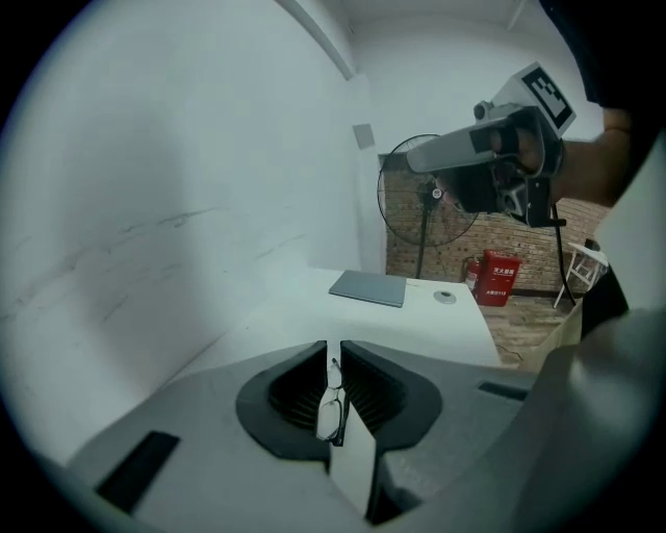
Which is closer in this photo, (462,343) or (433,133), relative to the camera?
(462,343)

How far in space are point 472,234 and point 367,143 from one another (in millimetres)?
1382

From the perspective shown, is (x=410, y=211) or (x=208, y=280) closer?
(x=208, y=280)

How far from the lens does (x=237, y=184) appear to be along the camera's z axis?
34.4cm

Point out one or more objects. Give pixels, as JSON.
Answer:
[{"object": "glasses", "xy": [330, 401]}]

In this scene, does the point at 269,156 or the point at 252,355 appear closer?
the point at 252,355

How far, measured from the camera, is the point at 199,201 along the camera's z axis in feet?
0.866

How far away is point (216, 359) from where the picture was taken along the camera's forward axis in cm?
25.2

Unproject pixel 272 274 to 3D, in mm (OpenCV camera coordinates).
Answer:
(-204, 31, 489)

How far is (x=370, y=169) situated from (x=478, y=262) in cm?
144.3

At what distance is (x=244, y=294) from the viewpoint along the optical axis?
39.2 cm

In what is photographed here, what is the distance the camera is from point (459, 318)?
31.0 centimetres

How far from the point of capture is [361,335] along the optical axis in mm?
309

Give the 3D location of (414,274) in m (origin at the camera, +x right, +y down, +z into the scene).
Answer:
(0.966, 0.116, 1.778)

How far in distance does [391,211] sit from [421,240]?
54.7 centimetres

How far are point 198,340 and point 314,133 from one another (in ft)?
2.955

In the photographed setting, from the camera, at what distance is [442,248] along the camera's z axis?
1.497 meters

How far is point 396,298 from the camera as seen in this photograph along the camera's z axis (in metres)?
0.400
